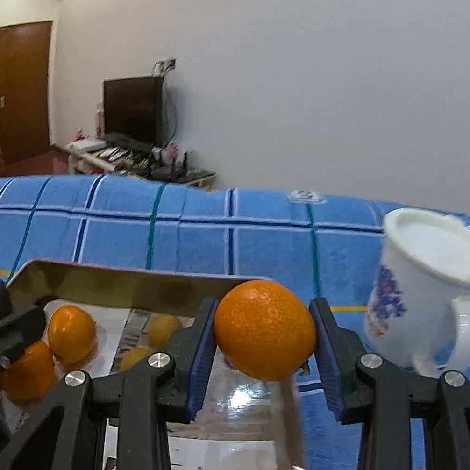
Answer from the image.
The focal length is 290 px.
1. In 'the white mug at (x=427, y=293) is ___ the camera than the orange at (x=265, y=329)', which phrase, closer to or farther from, would make the sentence right?
Farther from
2. Would it be a mistake to describe the orange at (x=265, y=329) as being to the left of the white mug at (x=427, y=293) in this photo?
No
3. Were this image turned on its side clockwise, would the white mug at (x=427, y=293) be shown below or above the orange at (x=265, y=329)?
Below
